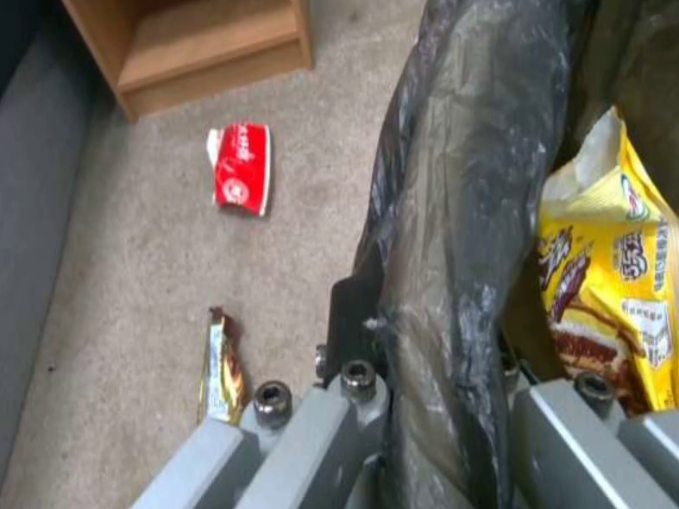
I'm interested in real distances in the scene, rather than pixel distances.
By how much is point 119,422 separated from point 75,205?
406mm

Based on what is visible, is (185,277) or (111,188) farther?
(111,188)

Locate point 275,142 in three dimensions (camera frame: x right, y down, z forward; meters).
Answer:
(-0.118, -0.155, 0.808)

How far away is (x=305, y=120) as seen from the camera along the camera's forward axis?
821mm

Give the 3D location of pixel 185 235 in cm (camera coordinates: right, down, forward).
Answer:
(-26.3, -2.4, 74.0)

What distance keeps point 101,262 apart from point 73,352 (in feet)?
0.440

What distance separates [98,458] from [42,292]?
268mm

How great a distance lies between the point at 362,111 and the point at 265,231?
25.5 centimetres

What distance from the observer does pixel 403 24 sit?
90.9cm

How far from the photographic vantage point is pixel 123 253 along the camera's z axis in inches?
29.46

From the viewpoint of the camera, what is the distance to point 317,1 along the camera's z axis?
102.6 cm

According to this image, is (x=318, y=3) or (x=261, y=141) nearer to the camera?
(x=261, y=141)

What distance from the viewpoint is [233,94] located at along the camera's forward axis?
0.907 meters

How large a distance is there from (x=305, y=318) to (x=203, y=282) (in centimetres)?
18.6

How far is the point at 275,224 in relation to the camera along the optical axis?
2.326 feet

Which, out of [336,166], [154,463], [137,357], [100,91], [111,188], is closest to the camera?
[154,463]

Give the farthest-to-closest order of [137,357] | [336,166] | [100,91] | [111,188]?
1. [100,91]
2. [111,188]
3. [336,166]
4. [137,357]

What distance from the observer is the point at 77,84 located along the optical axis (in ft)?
3.005

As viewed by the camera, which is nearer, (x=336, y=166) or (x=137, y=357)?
(x=137, y=357)

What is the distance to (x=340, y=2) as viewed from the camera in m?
1.001

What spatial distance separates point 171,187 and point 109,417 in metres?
0.338

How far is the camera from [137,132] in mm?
912

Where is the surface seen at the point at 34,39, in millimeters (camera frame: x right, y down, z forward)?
(-546, -289, 781)
